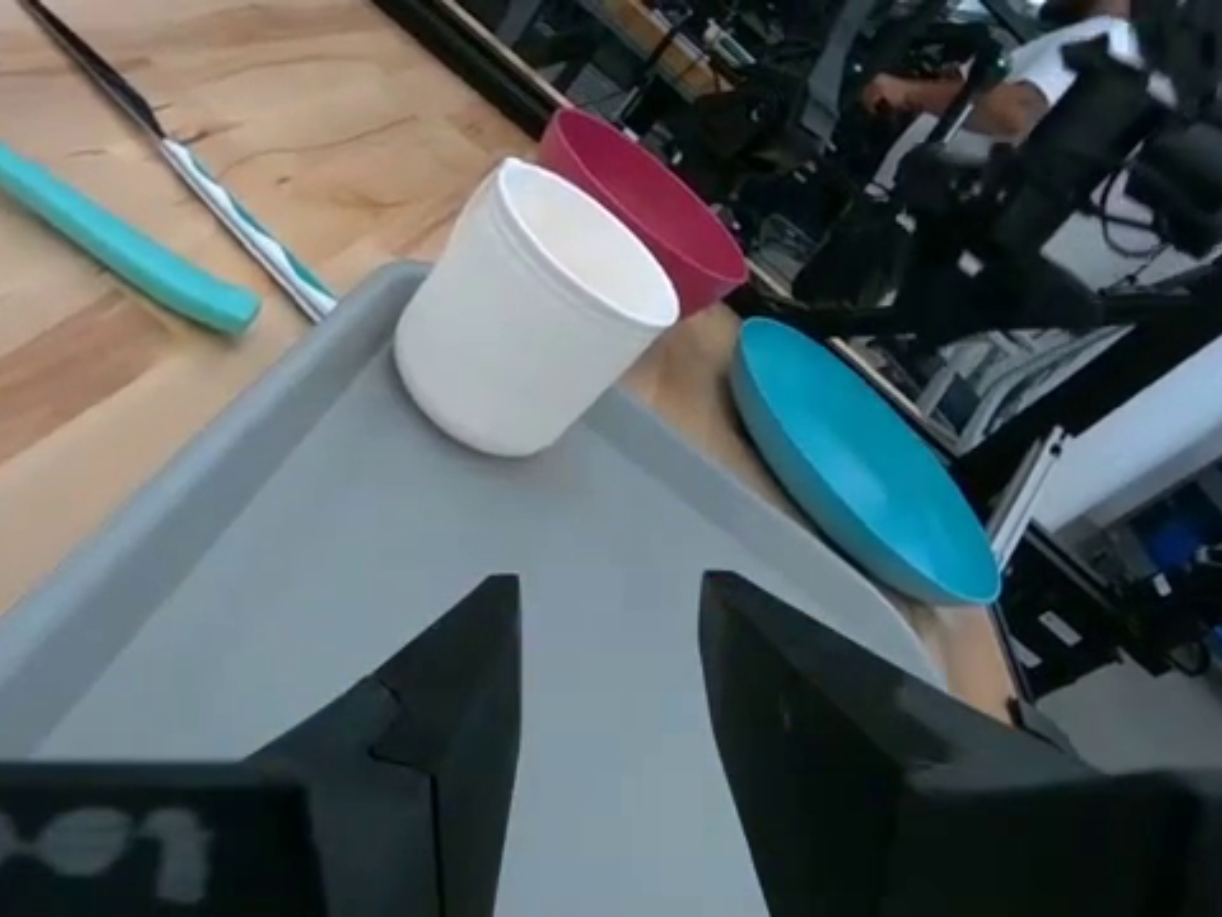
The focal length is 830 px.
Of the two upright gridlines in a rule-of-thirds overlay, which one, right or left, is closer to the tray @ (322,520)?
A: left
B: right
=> A
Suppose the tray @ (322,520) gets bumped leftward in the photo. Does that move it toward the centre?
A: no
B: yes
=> A
